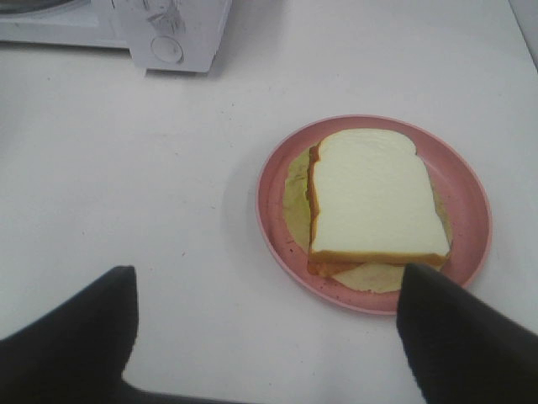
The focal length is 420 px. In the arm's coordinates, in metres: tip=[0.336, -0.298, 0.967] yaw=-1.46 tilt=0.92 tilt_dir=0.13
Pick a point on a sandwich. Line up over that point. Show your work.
Sandwich: at (376, 197)
Going straight down, the gripper lands at: (269, 389)
Error right in the image ≈ 0.092 m
Error up in the image ≈ 0.143 m
Image right, in the arm's axes = (cos(yaw), sin(yaw)) = (cos(-1.46), sin(-1.46)) = (0.111, -0.994)
Image up, in the arm's axes = (-sin(yaw), cos(yaw)) = (0.994, 0.111)
Move = error right · image right + error up · image up = 0.092 · (0.111, -0.994) + 0.143 · (0.994, 0.111) = (0.152, -0.076) m
Goal = tip + move = (0.336, -0.298) + (0.152, -0.076) = (0.488, -0.374) m
Distance to move = √(0.152² + (-0.076)²) = 0.170 m
Lined up already (within 0.02 m)? 0.170 ≥ 0.02, so no
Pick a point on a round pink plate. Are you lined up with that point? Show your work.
Round pink plate: at (274, 197)
Going straight down, the gripper lands at: (269, 389)
Error right in the image ≈ 0.007 m
Error up in the image ≈ 0.169 m
Image right, in the arm's axes = (cos(yaw), sin(yaw)) = (cos(-1.46), sin(-1.46)) = (0.111, -0.994)
Image up, in the arm's axes = (-sin(yaw), cos(yaw)) = (0.994, 0.111)
Move = error right · image right + error up · image up = 0.007 · (0.111, -0.994) + 0.169 · (0.994, 0.111) = (0.169, 0.012) m
Goal = tip + move = (0.336, -0.298) + (0.169, 0.012) = (0.505, -0.286) m
Distance to move = √(0.169² + 0.012²) = 0.169 m
Lined up (within 0.02 m)? 0.169 ≥ 0.02, so no
